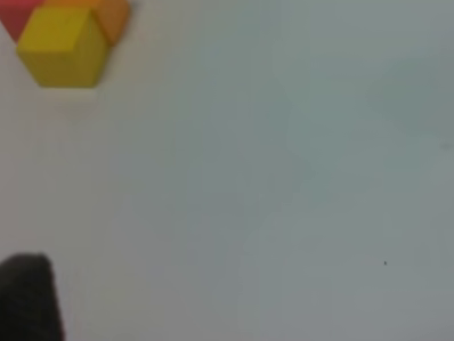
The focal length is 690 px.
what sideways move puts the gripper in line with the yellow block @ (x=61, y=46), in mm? 157 mm to the left.
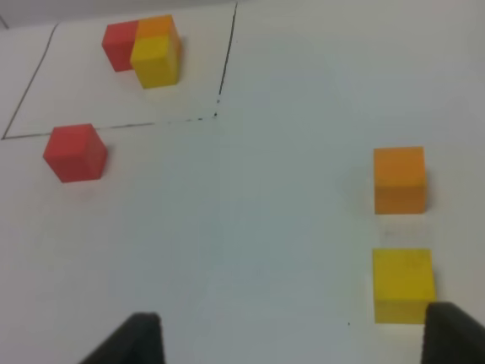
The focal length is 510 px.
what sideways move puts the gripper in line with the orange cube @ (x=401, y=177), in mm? 109 mm to the right.
